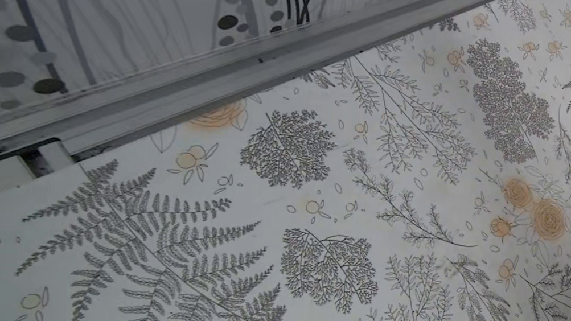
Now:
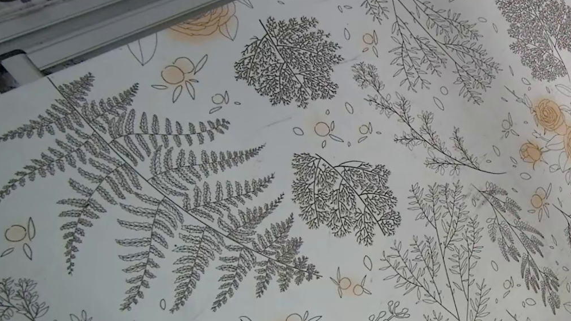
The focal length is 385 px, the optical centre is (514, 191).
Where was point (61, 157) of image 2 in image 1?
[81, 233]
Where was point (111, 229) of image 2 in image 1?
[116, 297]
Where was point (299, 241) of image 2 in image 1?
[283, 308]
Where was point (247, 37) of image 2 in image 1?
[254, 128]
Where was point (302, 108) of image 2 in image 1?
[296, 188]
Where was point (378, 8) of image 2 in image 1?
[370, 102]
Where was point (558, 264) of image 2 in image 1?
out of view
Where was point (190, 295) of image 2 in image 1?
out of view
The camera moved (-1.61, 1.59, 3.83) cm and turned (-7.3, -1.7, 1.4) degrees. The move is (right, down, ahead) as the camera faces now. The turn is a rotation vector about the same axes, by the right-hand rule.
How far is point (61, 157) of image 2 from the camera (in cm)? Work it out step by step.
Same point in image 1: (81, 233)
Lens distortion: small
Without the rotation = (81, 233) rotated by (7.3, 1.7, -1.4) degrees = (110, 193)
Disparity in x = 110 - 61 = 49 px
Pixels from centre = 110 - 514 = -404 px
Depth = (focal length * move right - pixels from centre * move ahead) / disparity = (385 * (-1.61) - (-404) * 3.83) / 49 = (-619.85 - (-1547.32)) / 49 = 927.47 / 49 = 18.9 cm
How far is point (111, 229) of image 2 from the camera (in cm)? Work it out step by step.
Same point in image 1: (116, 297)
Lens distortion: small, but non-square pixels can throw off triangulation
Estimated depth: about 20.3 cm
